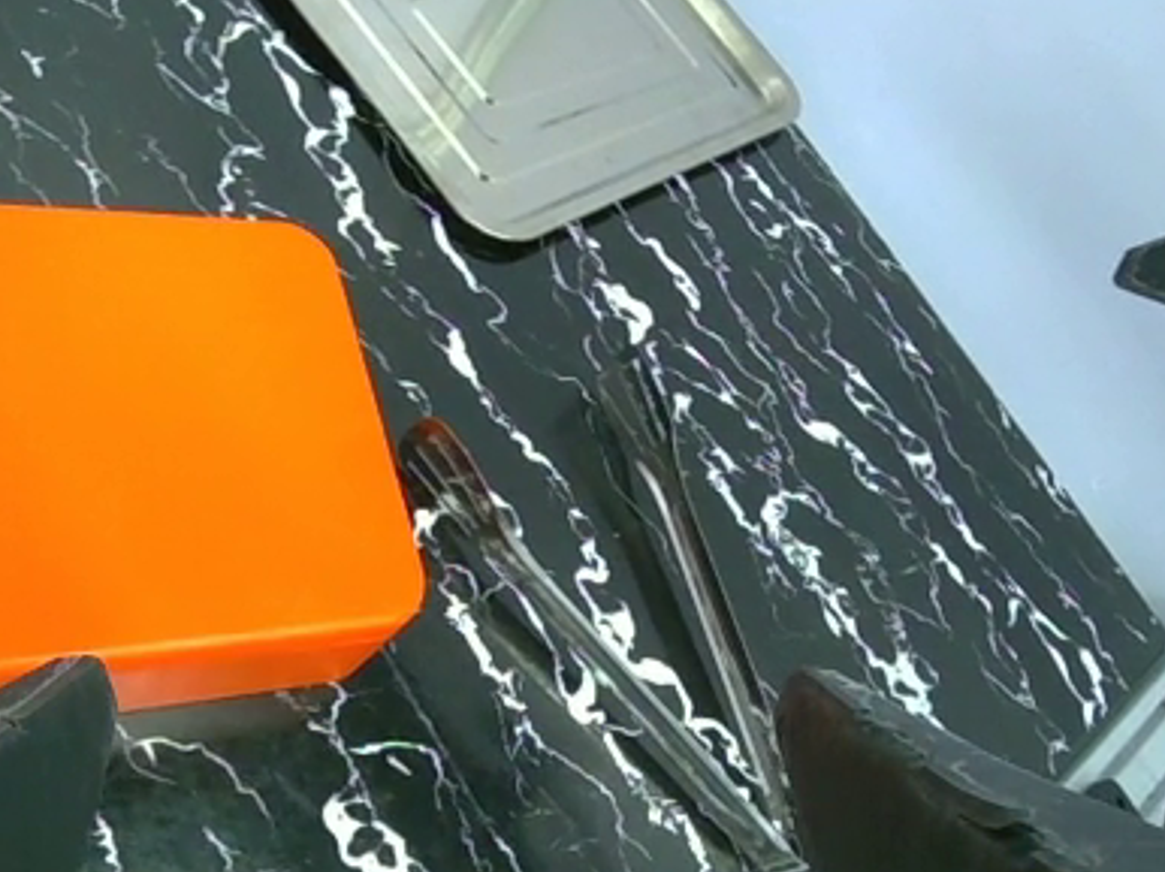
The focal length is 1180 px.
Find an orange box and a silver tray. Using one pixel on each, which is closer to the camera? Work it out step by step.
Orange box: at (131, 463), depth ≈ 41.2 cm
Silver tray: at (511, 10), depth ≈ 73.3 cm
Comparison: 41.2 < 73.3
Answer: orange box
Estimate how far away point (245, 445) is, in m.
0.436
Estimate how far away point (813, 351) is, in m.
0.725
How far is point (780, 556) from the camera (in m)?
0.636
